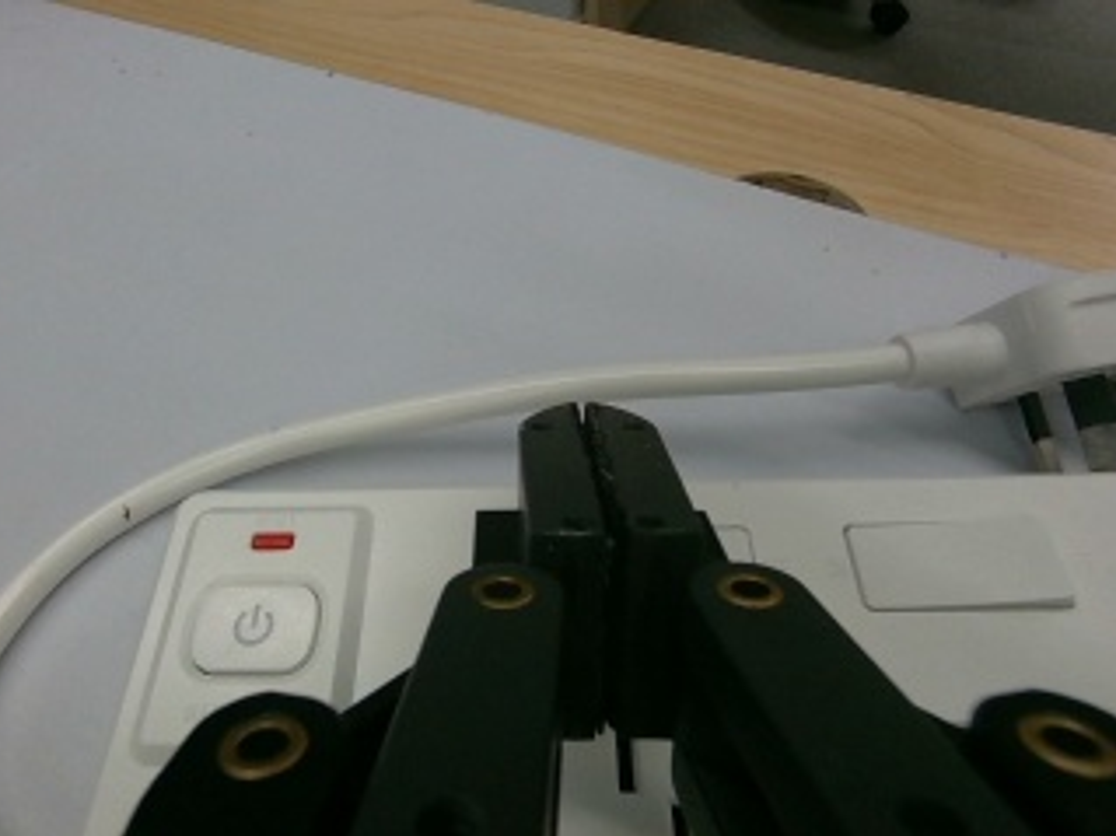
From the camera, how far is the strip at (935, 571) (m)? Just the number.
0.110

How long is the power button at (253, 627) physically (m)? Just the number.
0.018

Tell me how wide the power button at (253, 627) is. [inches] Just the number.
0.5

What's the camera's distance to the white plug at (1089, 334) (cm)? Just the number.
12.7

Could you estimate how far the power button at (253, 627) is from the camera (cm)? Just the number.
10.9

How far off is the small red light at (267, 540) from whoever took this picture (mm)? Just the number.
117

